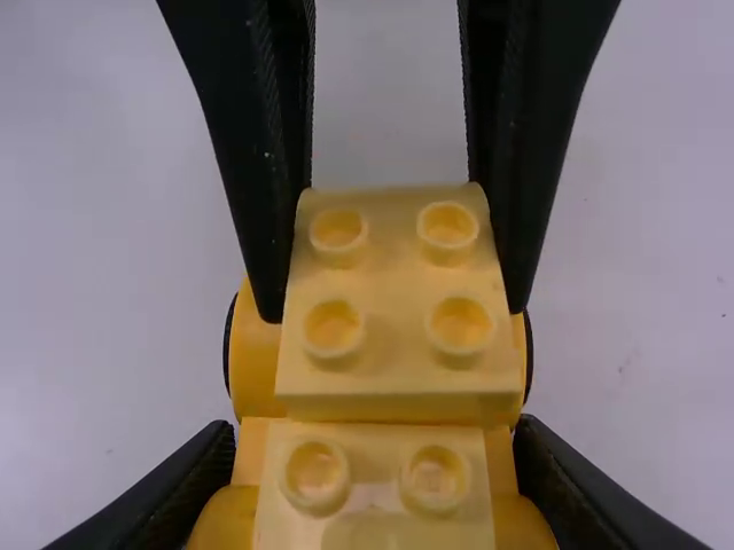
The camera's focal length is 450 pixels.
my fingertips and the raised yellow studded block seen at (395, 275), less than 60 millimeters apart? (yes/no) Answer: Yes
